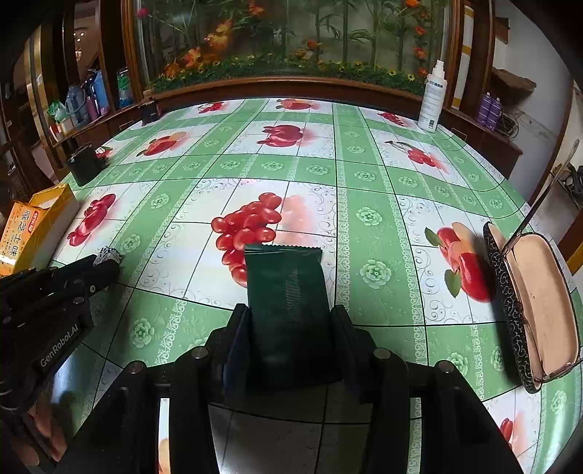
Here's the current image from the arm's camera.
Tell me how far into the scene point column 251, row 192 sits, measured from the camera.
[A] 37.4 cm
[B] 5.9 cm
[C] 20.2 cm
[D] 11.0 cm
[C] 20.2 cm
Guess how far the dark green packet @ column 287, row 291 is from the lens.
[A] 7.2 cm
[B] 13.4 cm
[B] 13.4 cm
In terms of distance from the camera, does the white spray bottle @ column 433, row 98 exceed point column 365, row 426?
[A] No
[B] Yes
[B] Yes
Along the viewing direction, how far away is point column 131, row 134?
[A] 38.9 cm
[B] 27.1 cm
[C] 18.9 cm
[A] 38.9 cm
